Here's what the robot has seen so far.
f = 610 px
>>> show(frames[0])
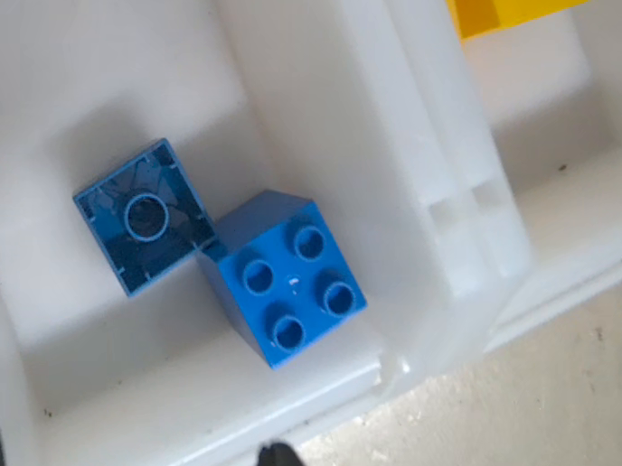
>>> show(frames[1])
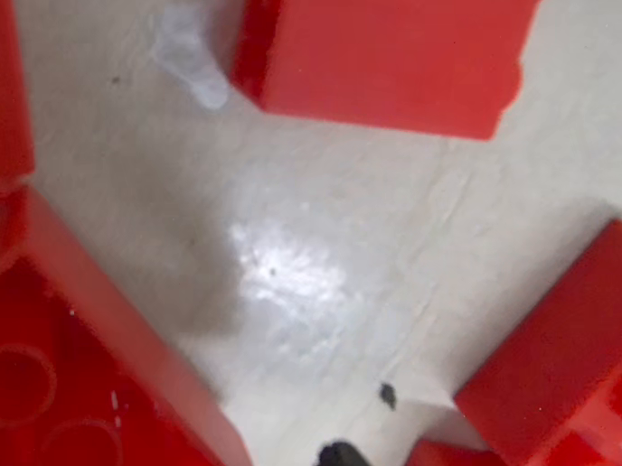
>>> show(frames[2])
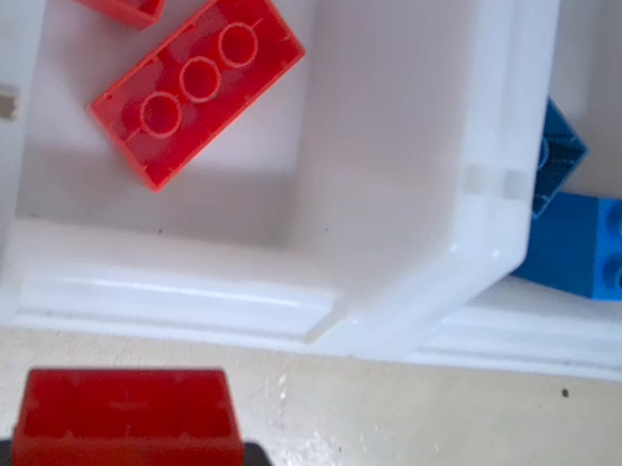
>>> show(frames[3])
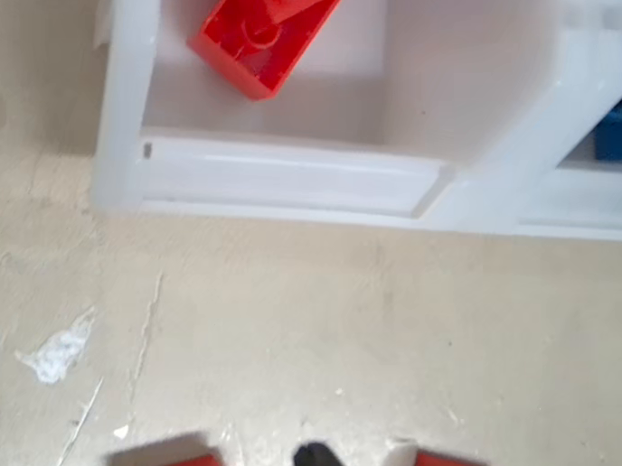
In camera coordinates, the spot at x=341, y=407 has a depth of 0.25 metres.
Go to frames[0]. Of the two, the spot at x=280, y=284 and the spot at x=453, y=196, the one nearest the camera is the spot at x=453, y=196.
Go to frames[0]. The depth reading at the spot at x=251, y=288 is 0.17 metres.
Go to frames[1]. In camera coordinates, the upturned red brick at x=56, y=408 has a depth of 0.08 metres.
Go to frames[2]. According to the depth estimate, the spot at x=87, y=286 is 0.15 metres from the camera.
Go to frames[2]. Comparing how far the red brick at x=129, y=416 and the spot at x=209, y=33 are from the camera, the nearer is the red brick at x=129, y=416.
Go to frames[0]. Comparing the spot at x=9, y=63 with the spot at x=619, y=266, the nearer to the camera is the spot at x=9, y=63.
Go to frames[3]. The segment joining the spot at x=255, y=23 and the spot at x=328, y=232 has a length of 0.08 metres.
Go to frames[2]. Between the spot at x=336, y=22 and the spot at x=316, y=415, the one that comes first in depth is the spot at x=336, y=22.
